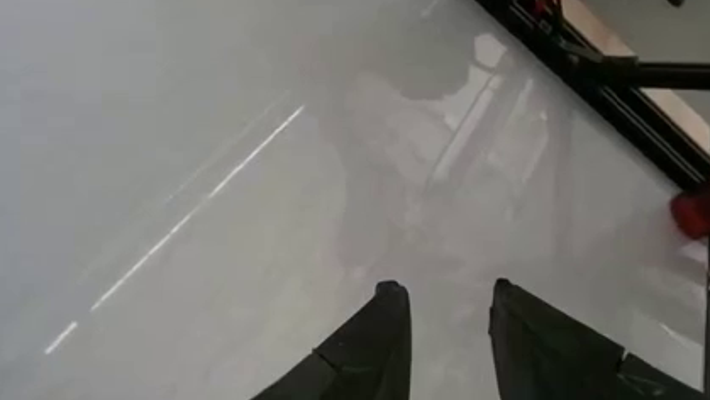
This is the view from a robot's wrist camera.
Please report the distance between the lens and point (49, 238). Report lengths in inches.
About 10.7 in
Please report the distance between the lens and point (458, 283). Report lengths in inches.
About 14.7 in
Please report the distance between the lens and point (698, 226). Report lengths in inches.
About 21.1 in
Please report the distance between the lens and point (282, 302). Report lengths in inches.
About 12.1 in
